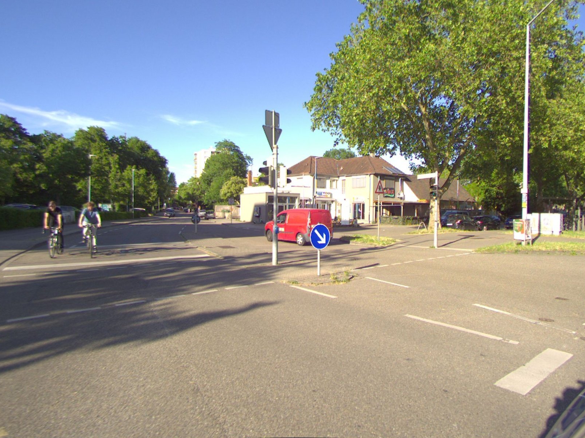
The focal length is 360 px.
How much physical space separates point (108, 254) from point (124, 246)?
8.83 ft

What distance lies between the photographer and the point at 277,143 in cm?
1081

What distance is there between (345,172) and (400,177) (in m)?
7.74

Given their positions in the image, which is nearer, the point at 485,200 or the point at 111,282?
the point at 111,282

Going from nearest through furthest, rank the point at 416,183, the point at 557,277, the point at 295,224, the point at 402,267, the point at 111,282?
the point at 111,282 < the point at 557,277 < the point at 402,267 < the point at 295,224 < the point at 416,183

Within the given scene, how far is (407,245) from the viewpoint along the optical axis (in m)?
17.3

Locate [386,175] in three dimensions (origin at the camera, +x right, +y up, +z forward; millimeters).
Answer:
(12884, 5756, 49245)

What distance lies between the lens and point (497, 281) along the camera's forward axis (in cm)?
800

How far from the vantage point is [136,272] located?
9229mm

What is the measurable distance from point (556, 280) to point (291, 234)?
11698 millimetres

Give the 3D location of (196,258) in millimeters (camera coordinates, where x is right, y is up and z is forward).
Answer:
(-3089, -1230, 11840)

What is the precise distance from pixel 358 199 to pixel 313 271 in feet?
138

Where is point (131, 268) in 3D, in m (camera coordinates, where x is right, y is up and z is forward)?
(-4.29, -1.27, 9.75)

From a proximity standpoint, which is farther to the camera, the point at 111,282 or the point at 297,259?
the point at 297,259

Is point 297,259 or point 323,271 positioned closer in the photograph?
point 323,271

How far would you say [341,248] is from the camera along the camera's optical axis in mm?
15366

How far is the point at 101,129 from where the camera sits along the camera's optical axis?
6892 centimetres

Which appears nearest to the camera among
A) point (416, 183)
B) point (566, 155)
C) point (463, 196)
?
point (566, 155)

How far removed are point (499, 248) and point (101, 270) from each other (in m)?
14.6

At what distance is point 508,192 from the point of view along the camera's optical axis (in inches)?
2330

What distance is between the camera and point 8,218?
22.1m

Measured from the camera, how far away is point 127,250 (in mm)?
13853

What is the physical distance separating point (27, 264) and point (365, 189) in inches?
1691
